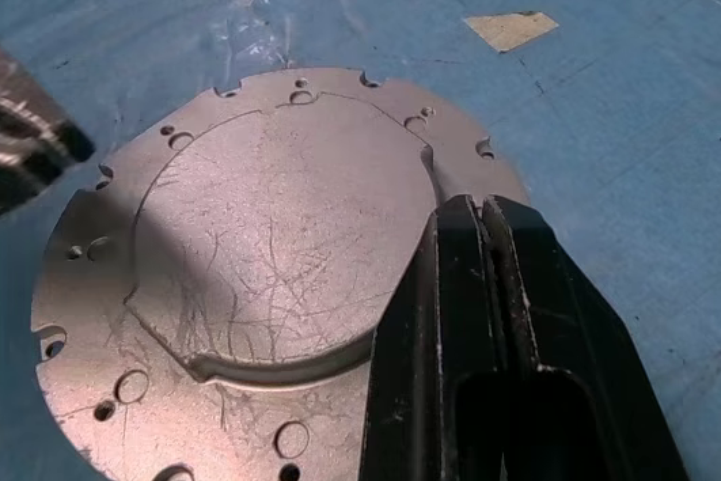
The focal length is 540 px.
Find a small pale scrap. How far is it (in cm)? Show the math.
Pixel: (505, 33)
Opposite edges: (480, 35), (554, 28)
Size in the image = sqrt((554 - 480)**2 + (35 - 28)**2) = 74 px
Real size ~ 2.7 cm
Distance from the camera = focal length * real size / size in the image = 540 * 2.7 / 74 = 19.7 cm
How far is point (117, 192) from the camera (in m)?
0.121
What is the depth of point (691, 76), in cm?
16.3
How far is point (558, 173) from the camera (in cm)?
15.4
